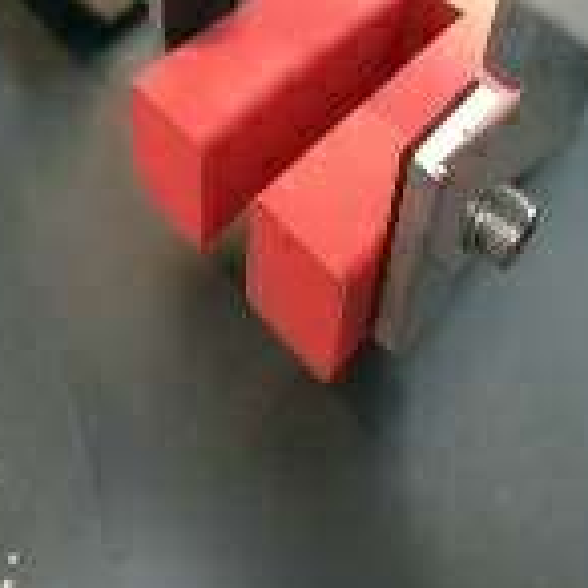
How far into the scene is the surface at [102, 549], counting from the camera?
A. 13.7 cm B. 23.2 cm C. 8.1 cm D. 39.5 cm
A
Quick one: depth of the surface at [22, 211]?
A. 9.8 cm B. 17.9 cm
B
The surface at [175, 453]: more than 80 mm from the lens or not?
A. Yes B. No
A
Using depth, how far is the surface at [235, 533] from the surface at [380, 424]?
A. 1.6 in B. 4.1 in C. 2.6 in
A
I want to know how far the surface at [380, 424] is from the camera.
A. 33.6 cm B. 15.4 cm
B
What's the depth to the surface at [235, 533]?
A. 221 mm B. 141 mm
B
